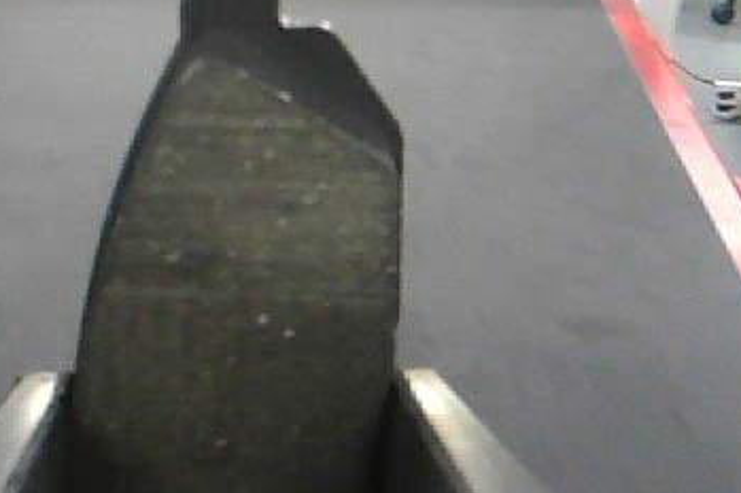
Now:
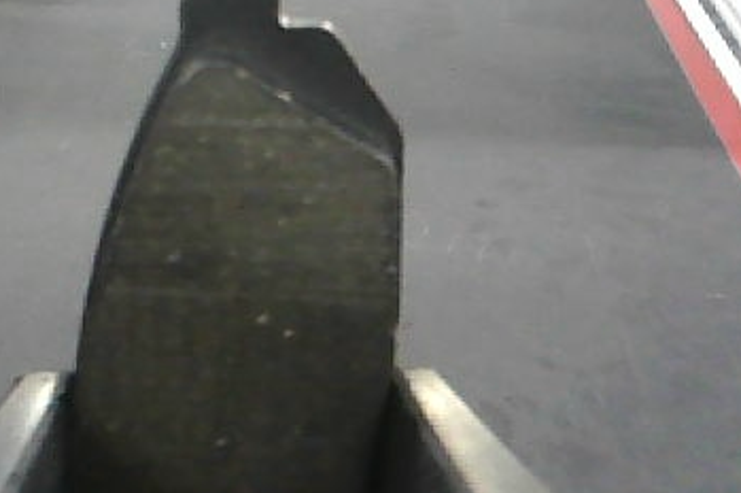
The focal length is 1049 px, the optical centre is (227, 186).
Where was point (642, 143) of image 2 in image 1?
[543, 7]
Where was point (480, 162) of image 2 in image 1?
[422, 19]
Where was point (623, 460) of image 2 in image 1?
[502, 167]
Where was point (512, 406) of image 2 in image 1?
[433, 144]
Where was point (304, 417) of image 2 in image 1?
on the gripper
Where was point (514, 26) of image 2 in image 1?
out of view
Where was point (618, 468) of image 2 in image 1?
[499, 171]
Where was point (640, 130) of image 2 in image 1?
out of view
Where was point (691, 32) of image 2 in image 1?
out of view
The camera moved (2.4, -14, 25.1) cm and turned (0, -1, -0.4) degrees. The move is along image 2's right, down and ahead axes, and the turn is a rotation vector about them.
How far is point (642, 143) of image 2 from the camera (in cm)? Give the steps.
Same point in image 1: (543, 7)
Lens distortion: small
Corrected for the turn = (543, 7) rotated by (0, 1, 0.4) degrees = (564, 8)
Disparity in y = 8 - 143 = -135 px
Pixels from centre = 8 - 186 = -178 px
Depth = (focal length · move down - pixels from centre · move ahead) / disparity = (1049 · (-14) - (-178) · 25.1) / (-135) = (-14686 - (-4467.8)) / (-135) = -10218.2 / (-135) = 75.7 cm
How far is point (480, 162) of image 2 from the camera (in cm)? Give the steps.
Same point in image 1: (422, 19)
Lens distortion: small
Corrected for the turn = (422, 19) rotated by (0, 1, 0.4) degrees = (442, 20)
Disparity in y = 20 - 162 = -142 px
Pixels from centre = 20 - 186 = -166 px
Depth = (focal length · move down - pixels from centre · move ahead) / disparity = (1049 · (-14) - (-166) · 25.1) / (-142) = (-14686 - (-4166.6)) / (-142) = -10519.4 / (-142) = 74.1 cm
